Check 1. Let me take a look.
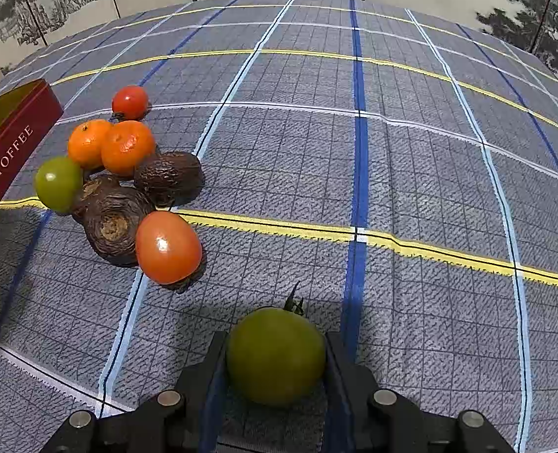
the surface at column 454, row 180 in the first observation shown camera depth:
17.3 cm
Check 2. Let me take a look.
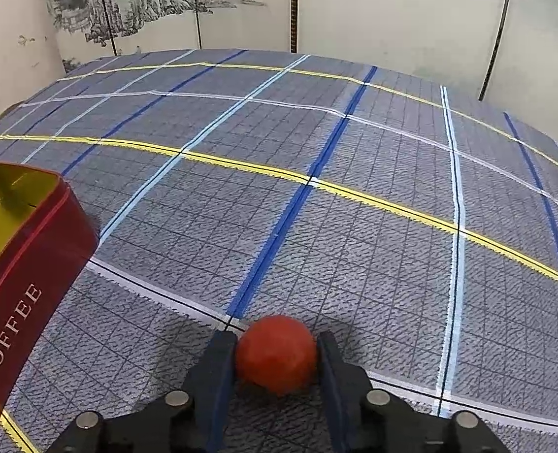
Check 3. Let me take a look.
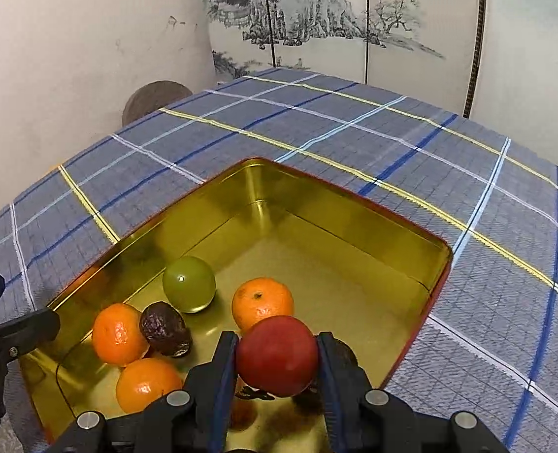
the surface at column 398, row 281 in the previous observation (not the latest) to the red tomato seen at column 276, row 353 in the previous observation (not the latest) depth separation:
5.0 cm
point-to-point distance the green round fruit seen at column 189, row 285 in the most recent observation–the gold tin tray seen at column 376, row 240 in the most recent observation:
13.2 cm
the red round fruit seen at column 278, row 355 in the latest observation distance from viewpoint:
9.5 cm
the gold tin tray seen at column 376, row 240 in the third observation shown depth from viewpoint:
20.9 cm
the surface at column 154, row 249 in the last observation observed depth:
20.9 cm
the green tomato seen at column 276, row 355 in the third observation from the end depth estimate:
9.1 cm
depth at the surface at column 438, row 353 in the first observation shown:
11.4 cm
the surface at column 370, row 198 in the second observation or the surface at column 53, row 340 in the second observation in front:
the surface at column 53, row 340 in the second observation
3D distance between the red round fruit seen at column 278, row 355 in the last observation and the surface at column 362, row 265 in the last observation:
13.6 cm
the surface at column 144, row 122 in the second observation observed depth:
26.8 cm
